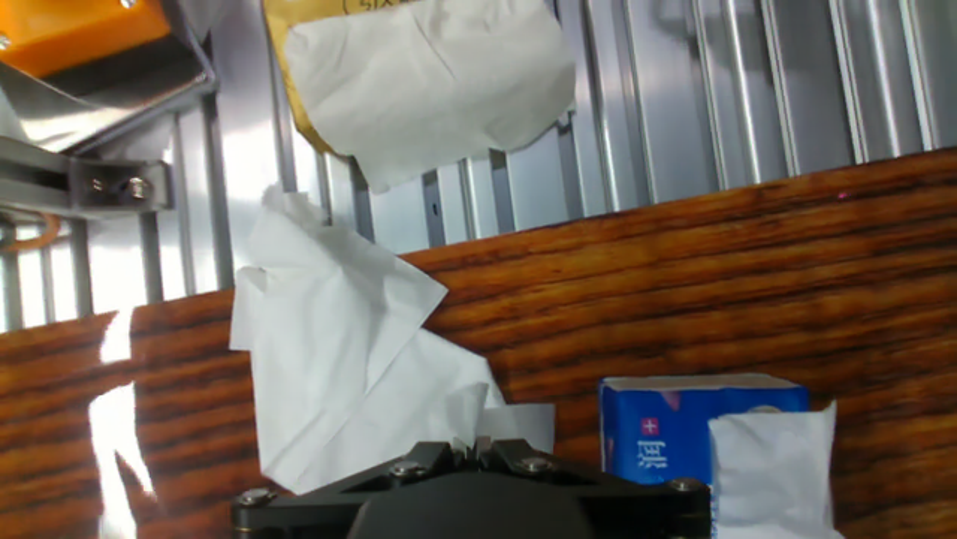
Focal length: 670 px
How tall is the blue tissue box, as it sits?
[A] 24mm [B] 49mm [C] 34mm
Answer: B
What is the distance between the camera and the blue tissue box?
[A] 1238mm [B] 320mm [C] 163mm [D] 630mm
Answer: B
